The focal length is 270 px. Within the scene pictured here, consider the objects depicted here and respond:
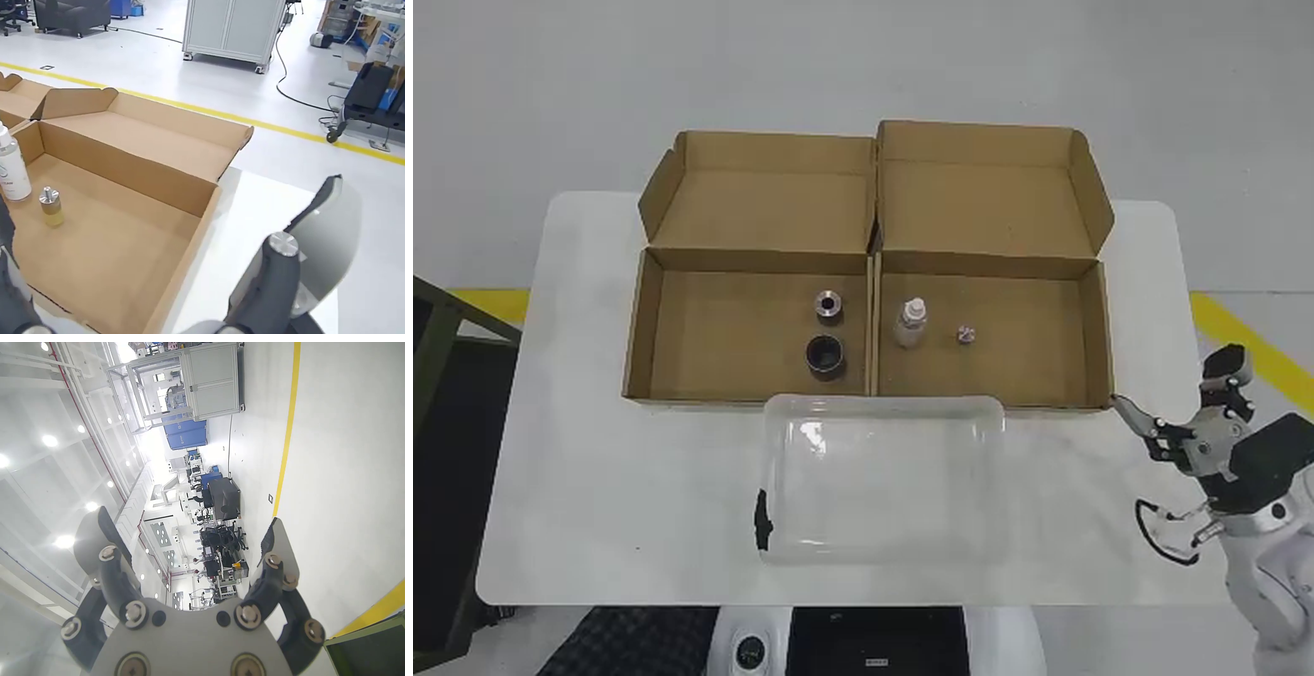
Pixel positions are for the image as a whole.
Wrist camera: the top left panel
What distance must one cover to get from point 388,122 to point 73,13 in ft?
12.178

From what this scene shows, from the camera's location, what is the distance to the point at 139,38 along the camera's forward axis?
386.9cm

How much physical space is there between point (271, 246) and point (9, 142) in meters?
0.346

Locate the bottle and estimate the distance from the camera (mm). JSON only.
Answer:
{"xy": [3, 160], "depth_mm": 301}

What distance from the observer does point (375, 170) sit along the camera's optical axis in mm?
1742

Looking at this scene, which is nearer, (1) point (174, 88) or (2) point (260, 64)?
(1) point (174, 88)

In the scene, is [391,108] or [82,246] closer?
[82,246]

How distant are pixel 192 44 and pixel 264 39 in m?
0.828

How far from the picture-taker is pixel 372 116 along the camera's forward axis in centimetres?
192.0

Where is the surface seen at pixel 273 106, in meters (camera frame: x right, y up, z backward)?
(0.554, 0.485, -2.302)

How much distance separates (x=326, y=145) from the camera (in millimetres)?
1911

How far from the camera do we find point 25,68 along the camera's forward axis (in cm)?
237.3

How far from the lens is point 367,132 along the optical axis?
215.2 centimetres

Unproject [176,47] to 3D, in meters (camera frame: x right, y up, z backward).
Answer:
(-0.369, 1.662, -3.659)

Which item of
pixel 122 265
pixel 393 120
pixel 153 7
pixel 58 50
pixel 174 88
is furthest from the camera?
pixel 153 7

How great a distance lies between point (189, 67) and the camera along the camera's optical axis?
2973 millimetres

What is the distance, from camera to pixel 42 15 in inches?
131.80
